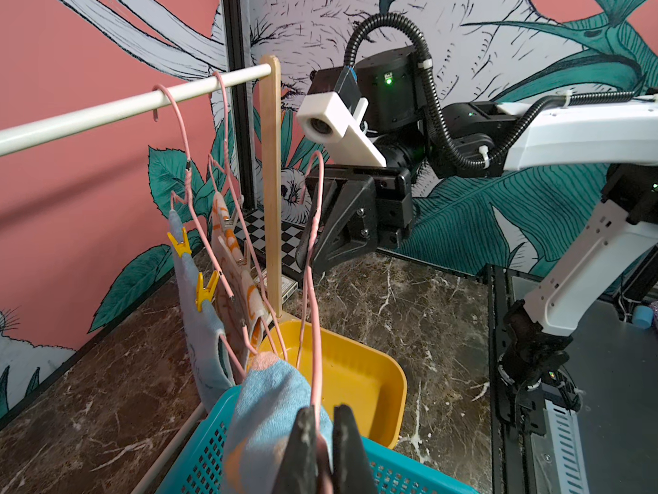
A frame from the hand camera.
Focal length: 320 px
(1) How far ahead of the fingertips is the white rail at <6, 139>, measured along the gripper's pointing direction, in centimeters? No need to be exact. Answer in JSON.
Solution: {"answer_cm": 14}
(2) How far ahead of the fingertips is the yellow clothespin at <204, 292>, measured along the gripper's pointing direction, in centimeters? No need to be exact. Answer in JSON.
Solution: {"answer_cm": 27}
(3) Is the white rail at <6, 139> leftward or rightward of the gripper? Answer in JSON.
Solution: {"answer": "left"}
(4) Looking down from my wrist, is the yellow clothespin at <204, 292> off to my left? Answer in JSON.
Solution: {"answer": true}
